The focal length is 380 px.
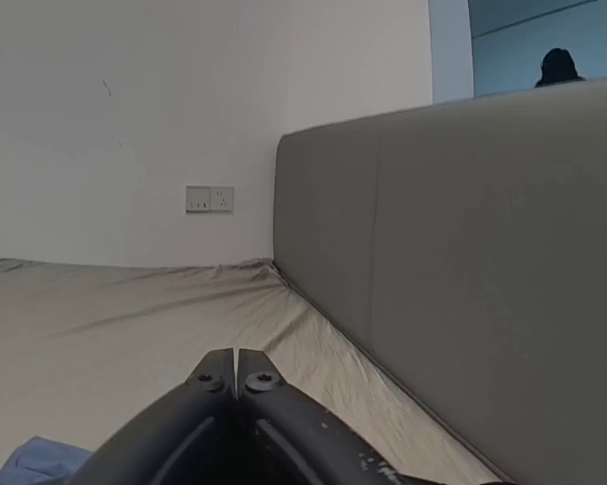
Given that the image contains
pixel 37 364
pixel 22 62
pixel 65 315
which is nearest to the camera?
pixel 37 364

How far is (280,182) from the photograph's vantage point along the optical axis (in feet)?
4.316

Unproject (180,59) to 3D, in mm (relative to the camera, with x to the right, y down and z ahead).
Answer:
(-435, -659, 1222)

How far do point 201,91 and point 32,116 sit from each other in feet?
2.086

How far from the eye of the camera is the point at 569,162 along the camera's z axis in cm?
35.2

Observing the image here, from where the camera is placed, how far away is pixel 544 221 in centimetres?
39.0

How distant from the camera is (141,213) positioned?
1292 mm

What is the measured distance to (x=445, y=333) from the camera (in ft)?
1.821

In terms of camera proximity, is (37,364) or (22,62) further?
(22,62)

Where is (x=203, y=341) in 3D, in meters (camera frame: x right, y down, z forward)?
(-0.215, 0.225, 0.817)

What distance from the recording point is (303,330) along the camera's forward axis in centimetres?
92.5

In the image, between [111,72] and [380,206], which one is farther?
[111,72]

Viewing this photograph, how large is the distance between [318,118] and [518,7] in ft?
17.927

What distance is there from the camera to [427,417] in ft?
1.940

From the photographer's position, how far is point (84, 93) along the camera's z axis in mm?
1125

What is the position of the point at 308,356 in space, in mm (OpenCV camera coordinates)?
(15, 241, 798)

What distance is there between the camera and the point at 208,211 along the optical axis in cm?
137.9

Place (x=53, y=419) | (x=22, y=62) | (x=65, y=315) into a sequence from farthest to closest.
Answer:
(x=22, y=62) → (x=65, y=315) → (x=53, y=419)

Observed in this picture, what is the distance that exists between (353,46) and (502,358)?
81.4 centimetres

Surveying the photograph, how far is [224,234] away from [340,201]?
660 millimetres

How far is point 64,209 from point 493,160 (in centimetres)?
132.0

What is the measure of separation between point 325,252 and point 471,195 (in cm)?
51.6

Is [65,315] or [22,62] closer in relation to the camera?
[65,315]
